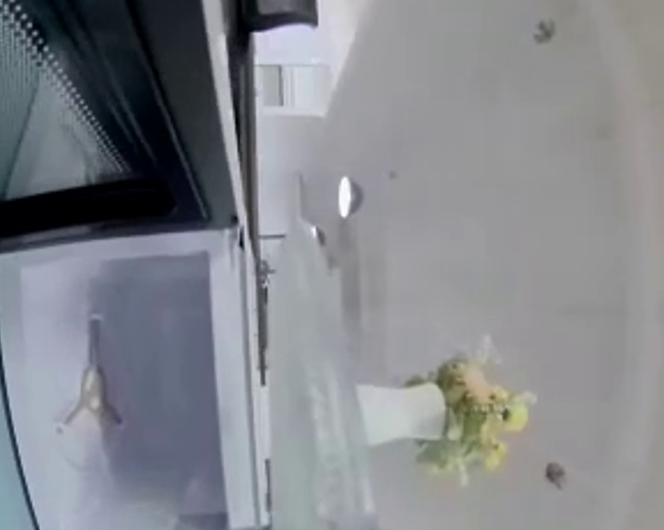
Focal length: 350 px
Question: Pick the nearer of the surface at (x=240, y=97) and the surface at (x=229, y=180).
Answer: The surface at (x=229, y=180).

Question: need distance the surface at (x=47, y=245) to the surface at (x=86, y=298)
Roughly is fine. Spell it out.
Answer: Five centimetres.

Question: How far would I have to move to get from the surface at (x=240, y=97) to the surface at (x=243, y=247) in a straight line? Roughly is fine. Spell it out.
Answer: Eighty-two centimetres.

Question: Can you tell how far the surface at (x=26, y=360) is from the camera? Roughly is fine. Spell it out.
Answer: Twenty-three centimetres.

Question: Camera distance of the surface at (x=190, y=203)? Roughly is fine. Spell it out.
Answer: Twenty-three centimetres.

Question: How far from the camera would you say the surface at (x=47, y=245) is? Roughly is fine. Spell it out.
Answer: Twenty-three centimetres.

Question: what is distance of the surface at (x=86, y=298) to the camera
Roughly is fine. Spell it out.
Answer: Twenty-five centimetres.

